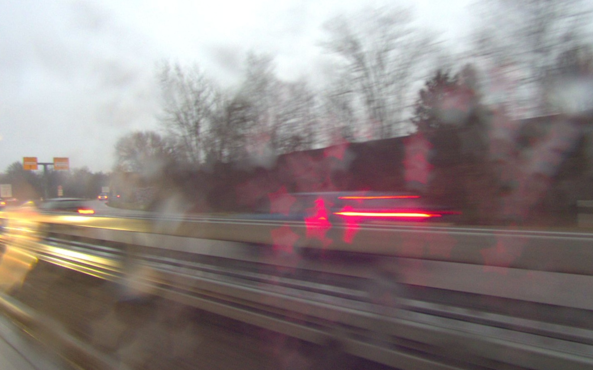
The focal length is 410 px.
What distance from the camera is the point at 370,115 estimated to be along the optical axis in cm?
2821

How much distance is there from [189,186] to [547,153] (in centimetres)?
3157

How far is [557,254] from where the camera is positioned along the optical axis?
204cm

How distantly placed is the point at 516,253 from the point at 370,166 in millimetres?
27946

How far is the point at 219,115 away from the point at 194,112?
4.56 meters

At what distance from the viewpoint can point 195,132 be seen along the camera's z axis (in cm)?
4563

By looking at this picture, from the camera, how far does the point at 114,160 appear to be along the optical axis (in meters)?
70.4

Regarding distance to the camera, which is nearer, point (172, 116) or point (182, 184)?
point (172, 116)

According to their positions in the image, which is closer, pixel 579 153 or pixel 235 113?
pixel 579 153

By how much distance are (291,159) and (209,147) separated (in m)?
9.47

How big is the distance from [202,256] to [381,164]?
2049cm

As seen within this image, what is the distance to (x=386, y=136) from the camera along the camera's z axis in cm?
2669

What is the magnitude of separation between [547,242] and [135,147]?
7883 centimetres

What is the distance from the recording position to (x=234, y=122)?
3932 centimetres

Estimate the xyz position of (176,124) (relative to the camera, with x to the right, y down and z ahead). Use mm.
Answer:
(-11851, -5846, 41613)

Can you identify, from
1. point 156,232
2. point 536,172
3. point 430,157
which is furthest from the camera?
point 430,157

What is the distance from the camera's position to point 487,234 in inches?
90.6

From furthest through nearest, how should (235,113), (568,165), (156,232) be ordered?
(235,113)
(568,165)
(156,232)

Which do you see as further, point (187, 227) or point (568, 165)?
point (568, 165)

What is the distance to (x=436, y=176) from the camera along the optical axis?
2356 centimetres

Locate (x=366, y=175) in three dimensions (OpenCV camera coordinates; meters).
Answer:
(4.99, -0.67, 29.17)

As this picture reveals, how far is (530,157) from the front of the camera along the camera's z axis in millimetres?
18805

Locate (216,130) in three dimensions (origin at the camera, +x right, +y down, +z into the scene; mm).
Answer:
(-7251, -4793, 38107)
